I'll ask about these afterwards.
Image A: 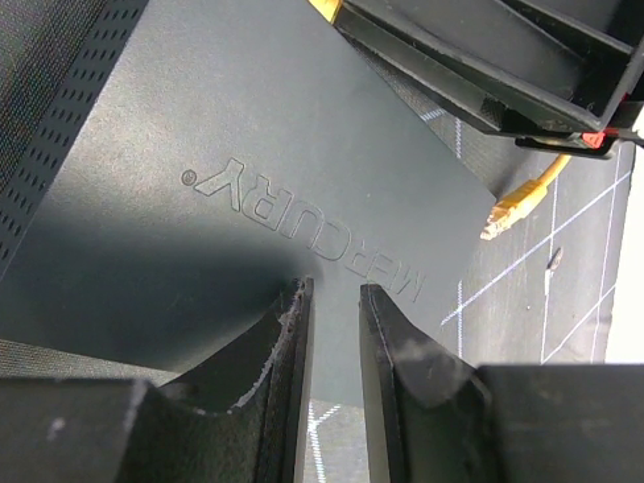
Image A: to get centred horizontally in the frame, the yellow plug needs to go left.
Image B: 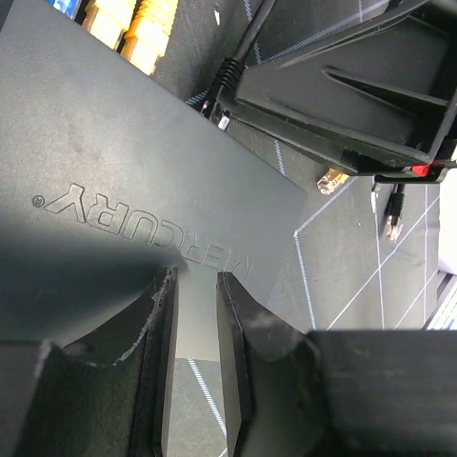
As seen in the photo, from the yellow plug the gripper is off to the right.
